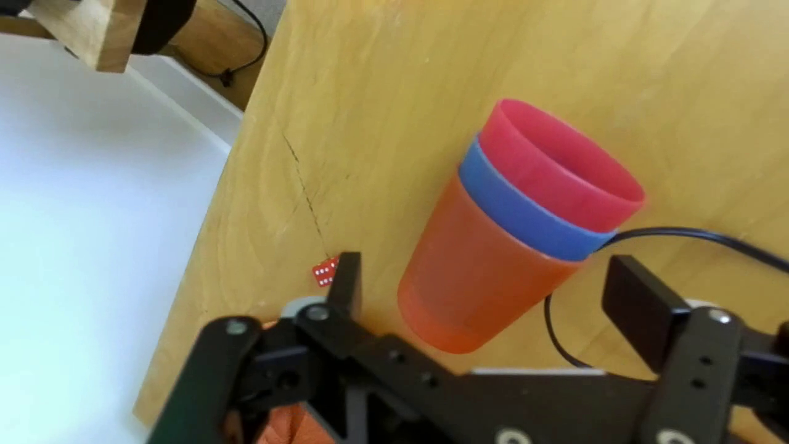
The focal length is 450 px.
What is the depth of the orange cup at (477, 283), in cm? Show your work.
Physical span ≈ 6.1 cm
Opposite edges: (418, 242), (521, 314)
Span in pixels = √((521 − 418)² + (314 − 242)²) = 126 px
Depth = focal length × physical span / span in pixels = 450 × 6.1 / 126 = 21.8 cm
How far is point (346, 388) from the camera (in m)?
0.097
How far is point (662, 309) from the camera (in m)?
0.126
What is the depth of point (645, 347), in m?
0.134
